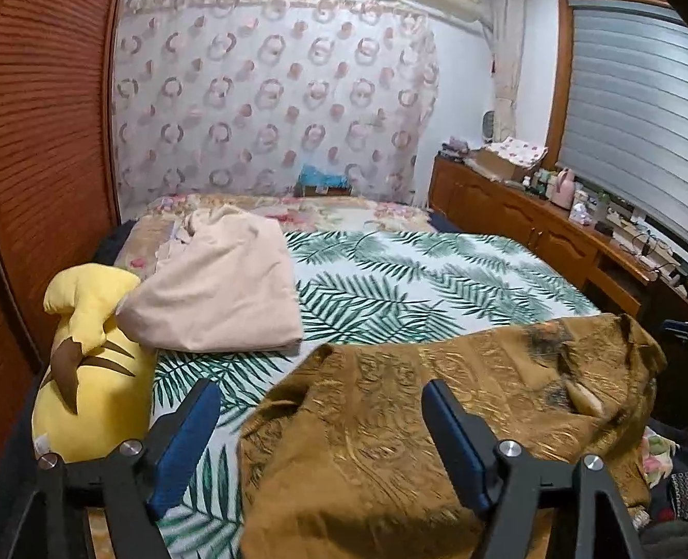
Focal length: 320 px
How far does the camera sit from the yellow plush toy at column 91, row 370 in metres?
Answer:
approx. 0.287m
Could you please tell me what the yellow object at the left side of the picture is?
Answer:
A plush toy
Which is at less depth: the surface at column 156, row 437 or the surface at column 129, row 179?
Answer:
the surface at column 156, row 437
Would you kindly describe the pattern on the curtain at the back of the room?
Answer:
The curtain has a repeating pattern of pinkish rings and small rounded shapes on a pale background.
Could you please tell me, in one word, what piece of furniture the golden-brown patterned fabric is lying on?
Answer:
Bed
Between the surface at column 156, row 437 and the folded beige cloth at column 225, row 292, how far is it in metres?
Answer:
approx. 0.246m
I need to know: is the folded beige cloth at column 225, row 292 nearer the camera than the golden-brown patterned garment at column 384, row 438 is?
Answer:
no
